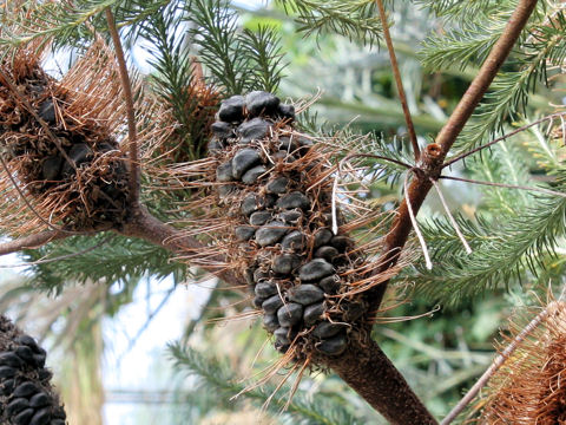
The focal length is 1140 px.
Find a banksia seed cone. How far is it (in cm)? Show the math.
Location: (289, 229)
Edges: (242, 97), (334, 354)
Apparent span = sqrt((334 - 242)**2 + (354 - 97)**2) = 273 px
Physical span ~ 14.0 cm
Distance from the camera = focal length * physical span / apparent span = 1140 * 14.0 / 273 = 58.5 cm
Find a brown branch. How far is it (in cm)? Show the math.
Location: (129, 109)
Edges: (107, 7), (138, 201)
Apparent span = sqrt((138 - 107)**2 + (201 - 7)**2) = 196 px
Physical span ~ 11.0 cm
Distance from the camera = focal length * physical span / apparent span = 1140 * 11.0 / 196 = 64.0 cm
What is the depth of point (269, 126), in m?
0.599
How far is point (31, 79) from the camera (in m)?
0.626
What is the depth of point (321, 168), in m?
0.607
